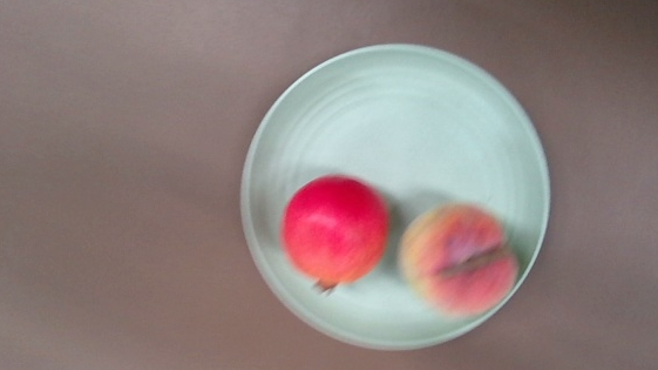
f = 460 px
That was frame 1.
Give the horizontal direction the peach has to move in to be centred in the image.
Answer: left
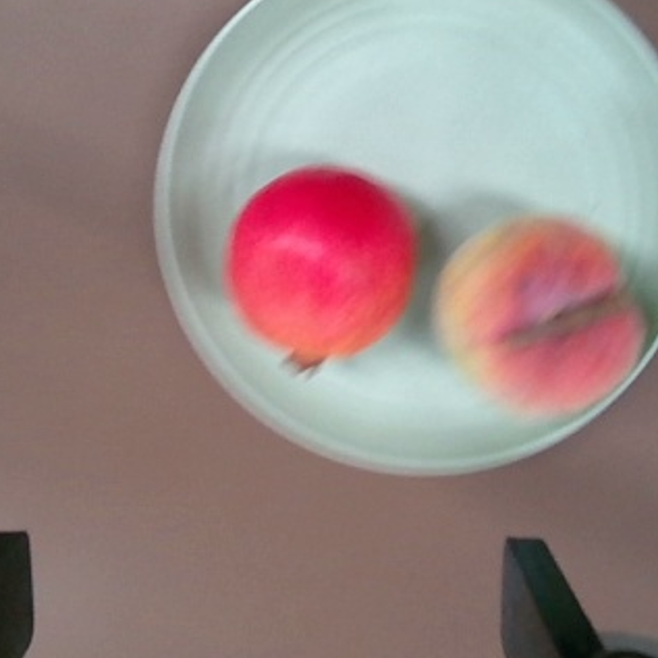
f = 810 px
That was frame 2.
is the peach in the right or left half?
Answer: right
